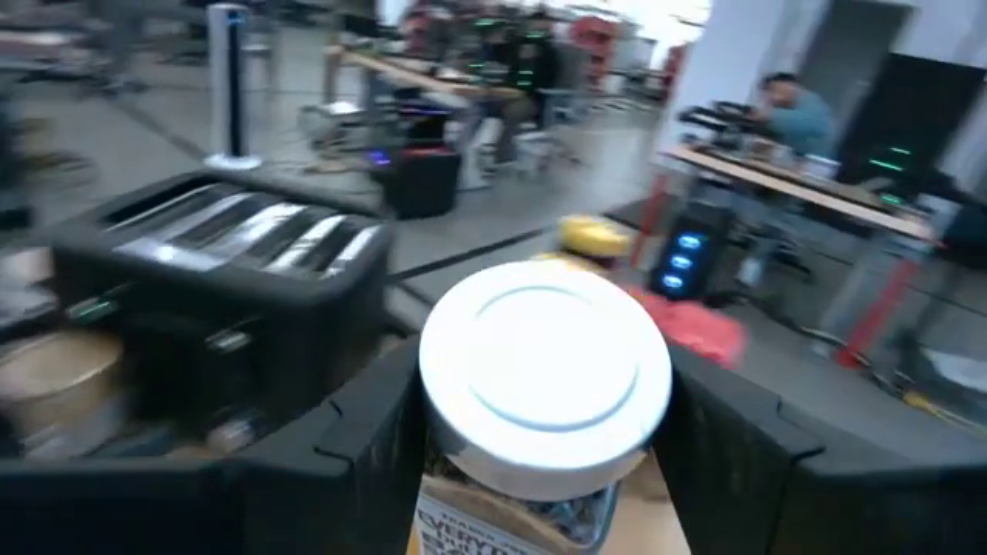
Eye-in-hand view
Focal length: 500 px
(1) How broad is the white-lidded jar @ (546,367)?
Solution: Something like 1.7 in.
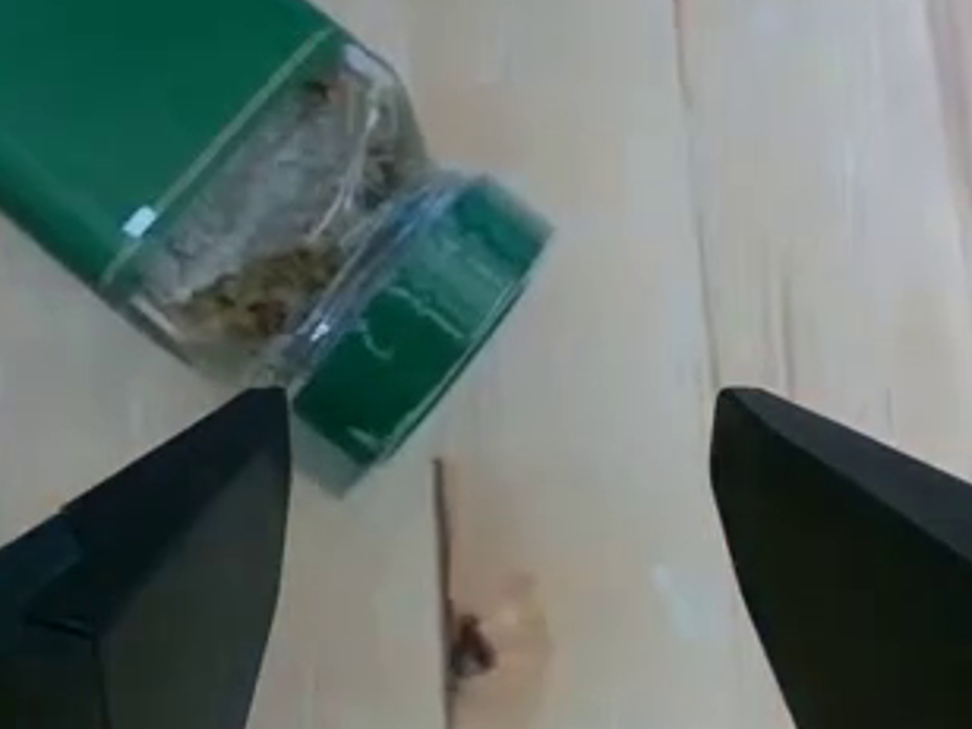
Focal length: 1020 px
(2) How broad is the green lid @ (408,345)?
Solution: Something like 0.5 in.
